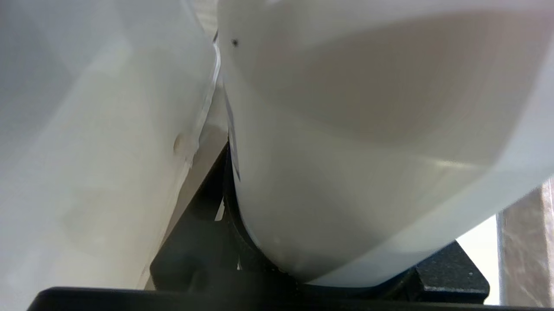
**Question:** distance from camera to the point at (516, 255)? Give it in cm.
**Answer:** I'd say 26cm.

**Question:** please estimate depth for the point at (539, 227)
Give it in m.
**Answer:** The depth is 0.25m.

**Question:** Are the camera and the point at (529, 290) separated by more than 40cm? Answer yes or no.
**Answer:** No.

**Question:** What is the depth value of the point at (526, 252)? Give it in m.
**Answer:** It's 0.25m away.

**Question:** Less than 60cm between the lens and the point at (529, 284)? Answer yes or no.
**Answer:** Yes.

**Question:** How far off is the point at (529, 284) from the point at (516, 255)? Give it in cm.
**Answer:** Best guess: 3cm.

